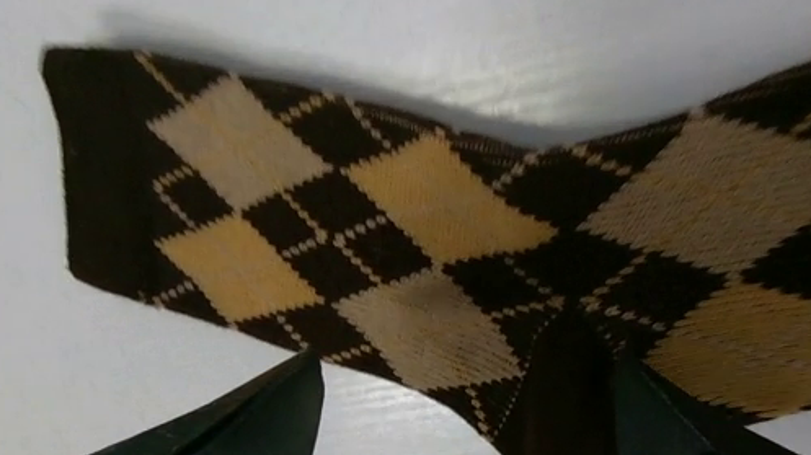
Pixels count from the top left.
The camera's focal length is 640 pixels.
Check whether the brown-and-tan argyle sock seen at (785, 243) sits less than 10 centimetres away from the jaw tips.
Yes
